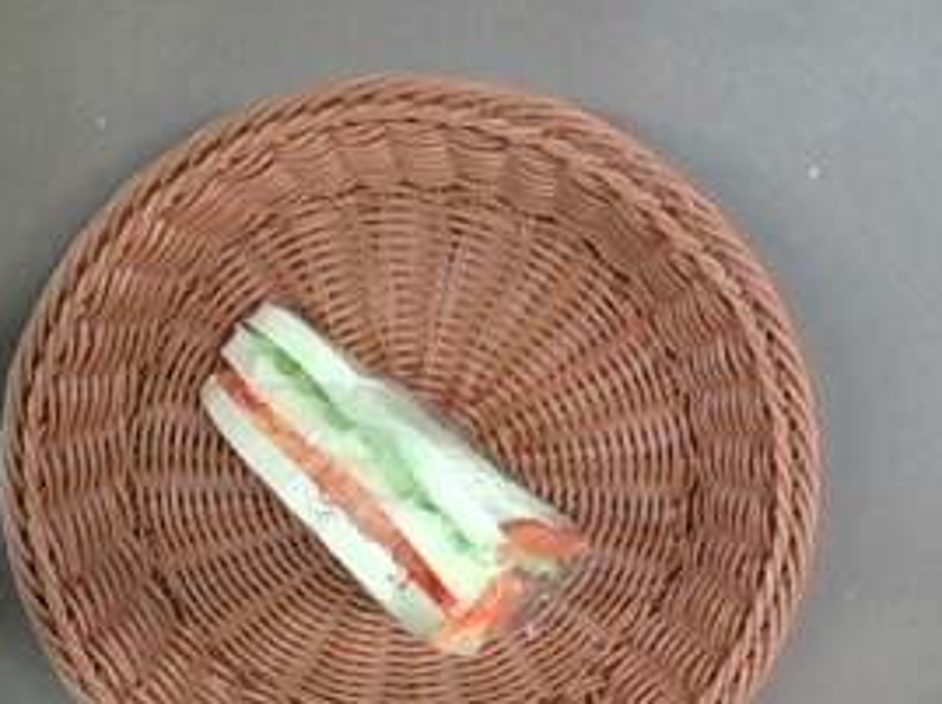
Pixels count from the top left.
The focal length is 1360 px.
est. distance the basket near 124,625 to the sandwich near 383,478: 144 millimetres
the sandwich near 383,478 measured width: 56 millimetres
